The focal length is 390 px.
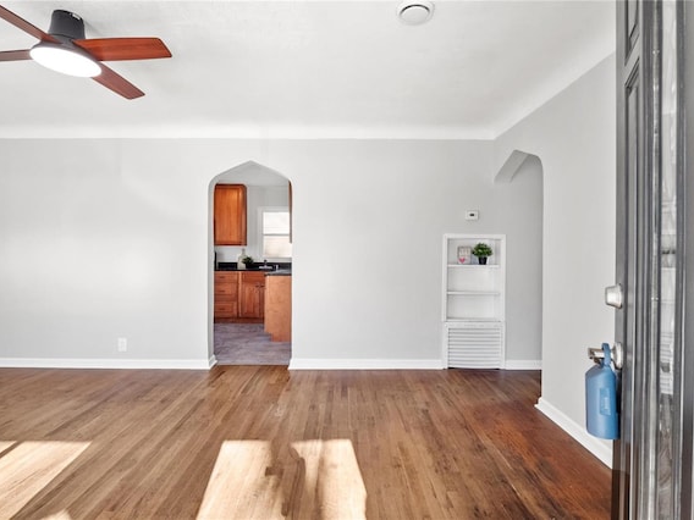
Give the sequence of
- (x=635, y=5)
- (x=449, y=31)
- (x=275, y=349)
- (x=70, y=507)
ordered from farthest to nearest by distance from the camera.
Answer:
(x=275, y=349) → (x=449, y=31) → (x=70, y=507) → (x=635, y=5)

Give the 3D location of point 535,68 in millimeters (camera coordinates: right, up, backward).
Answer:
(1325, 1342, -2768)

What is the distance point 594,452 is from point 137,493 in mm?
2615

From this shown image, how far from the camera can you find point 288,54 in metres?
2.56

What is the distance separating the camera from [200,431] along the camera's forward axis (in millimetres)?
2707

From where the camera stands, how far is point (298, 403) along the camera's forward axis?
3.21 meters

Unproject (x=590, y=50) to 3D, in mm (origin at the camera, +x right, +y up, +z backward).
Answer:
(1534, 1319, -2483)

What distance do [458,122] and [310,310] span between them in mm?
2421

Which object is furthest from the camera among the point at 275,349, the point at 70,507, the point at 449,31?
the point at 275,349

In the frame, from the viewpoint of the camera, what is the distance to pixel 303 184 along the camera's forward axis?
13.6 ft

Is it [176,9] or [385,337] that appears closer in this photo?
[176,9]

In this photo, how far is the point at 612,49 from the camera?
7.61 ft

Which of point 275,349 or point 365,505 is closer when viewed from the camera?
point 365,505

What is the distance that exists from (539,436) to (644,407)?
2.28 meters

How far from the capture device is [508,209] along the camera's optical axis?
4160mm

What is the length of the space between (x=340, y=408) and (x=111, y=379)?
2.34 meters

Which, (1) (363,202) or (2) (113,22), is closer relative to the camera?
(2) (113,22)

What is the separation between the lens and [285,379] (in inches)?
151

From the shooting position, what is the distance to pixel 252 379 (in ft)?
12.6

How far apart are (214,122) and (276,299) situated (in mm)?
2244

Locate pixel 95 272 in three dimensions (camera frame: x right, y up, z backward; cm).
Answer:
(-266, -14, -417)

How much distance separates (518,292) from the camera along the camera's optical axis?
416 centimetres

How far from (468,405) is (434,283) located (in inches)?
53.5
